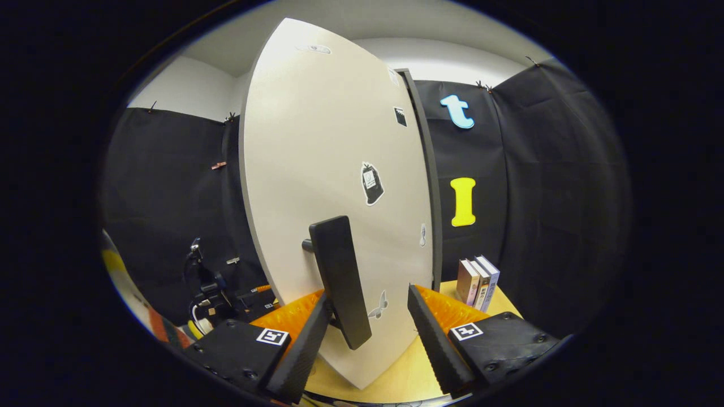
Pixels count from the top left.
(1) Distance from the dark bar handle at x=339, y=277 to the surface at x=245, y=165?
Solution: 10.9 centimetres
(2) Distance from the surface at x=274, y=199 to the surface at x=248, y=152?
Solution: 4.0 centimetres
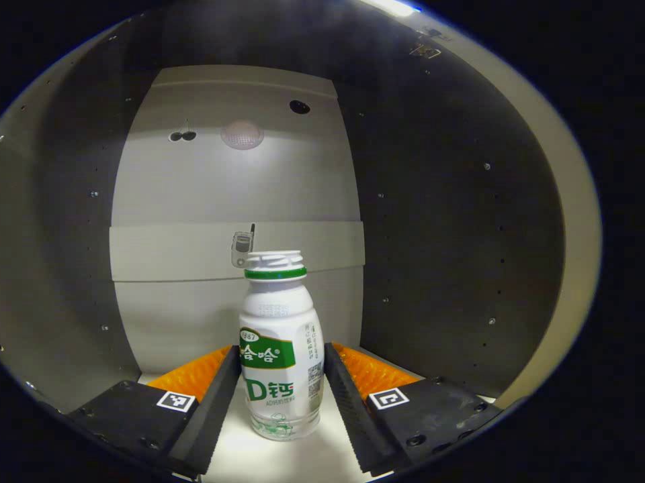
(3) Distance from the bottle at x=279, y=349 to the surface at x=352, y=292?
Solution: 24.1 centimetres
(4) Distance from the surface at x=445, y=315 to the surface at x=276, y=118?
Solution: 39.2 centimetres
